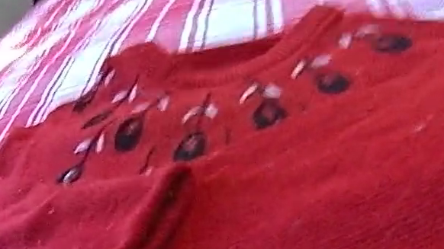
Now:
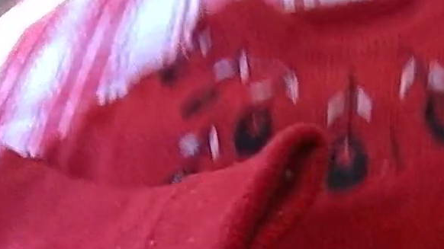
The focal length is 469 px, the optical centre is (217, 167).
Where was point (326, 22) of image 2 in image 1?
[201, 63]
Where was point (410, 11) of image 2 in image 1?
[265, 53]
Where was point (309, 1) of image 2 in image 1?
[196, 48]
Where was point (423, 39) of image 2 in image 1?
[267, 69]
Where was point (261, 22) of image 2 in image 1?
[152, 63]
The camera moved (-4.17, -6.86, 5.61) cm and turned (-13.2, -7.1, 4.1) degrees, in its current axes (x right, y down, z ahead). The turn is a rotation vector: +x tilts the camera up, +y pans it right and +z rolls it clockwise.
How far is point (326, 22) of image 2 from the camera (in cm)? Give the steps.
Same point in image 1: (201, 63)
Lens distortion: too large to triangulate
Estimated depth ≈ 24.7 cm
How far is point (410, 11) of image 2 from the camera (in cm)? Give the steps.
Same point in image 1: (265, 53)
Lens distortion: too large to triangulate
Estimated depth ≈ 22.4 cm
